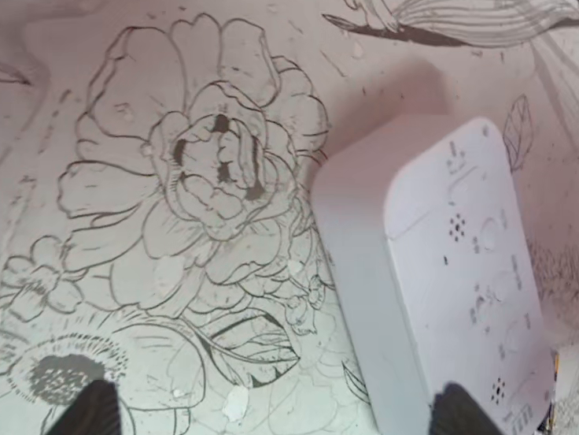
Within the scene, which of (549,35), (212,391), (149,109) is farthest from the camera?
(549,35)

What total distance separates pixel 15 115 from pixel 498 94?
245 mm

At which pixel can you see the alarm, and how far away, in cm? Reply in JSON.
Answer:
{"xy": [447, 272], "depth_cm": 20.9}

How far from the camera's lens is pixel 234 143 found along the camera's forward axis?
201mm

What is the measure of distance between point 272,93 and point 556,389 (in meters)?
0.273

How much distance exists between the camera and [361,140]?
0.752 feet

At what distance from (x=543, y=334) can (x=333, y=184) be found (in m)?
0.119

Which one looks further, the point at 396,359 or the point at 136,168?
the point at 396,359

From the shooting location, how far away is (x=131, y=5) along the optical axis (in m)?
0.170

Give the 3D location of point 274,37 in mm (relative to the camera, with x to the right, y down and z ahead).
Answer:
(-7, -68, 204)

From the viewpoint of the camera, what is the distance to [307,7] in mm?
211

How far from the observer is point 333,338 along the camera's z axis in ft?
0.797

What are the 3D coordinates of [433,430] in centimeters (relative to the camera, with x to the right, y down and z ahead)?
(2.6, 3.4, 10.4)

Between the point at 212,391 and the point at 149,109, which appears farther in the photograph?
the point at 212,391

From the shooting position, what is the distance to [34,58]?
0.512 feet

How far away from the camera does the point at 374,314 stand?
8.59 inches

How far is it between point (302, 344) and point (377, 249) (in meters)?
0.059

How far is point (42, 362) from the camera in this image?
17.3 cm
